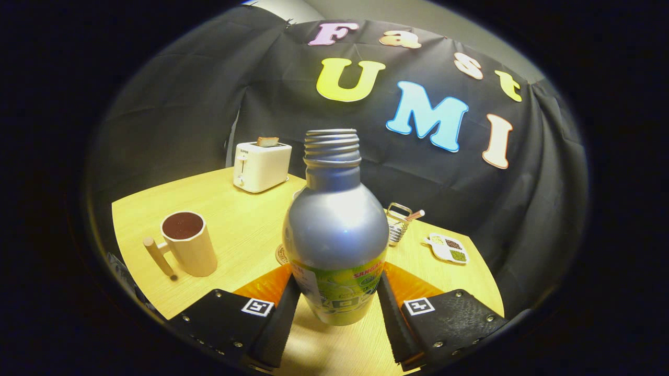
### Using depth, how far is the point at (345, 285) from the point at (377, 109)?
741 mm

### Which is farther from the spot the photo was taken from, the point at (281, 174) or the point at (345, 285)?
The point at (281, 174)

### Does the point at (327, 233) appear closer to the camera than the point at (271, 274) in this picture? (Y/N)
Y

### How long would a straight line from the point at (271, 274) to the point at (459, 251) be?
544 mm

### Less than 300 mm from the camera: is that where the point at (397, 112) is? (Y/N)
N

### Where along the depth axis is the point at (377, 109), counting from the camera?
631 mm

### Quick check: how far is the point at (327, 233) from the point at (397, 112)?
715 mm

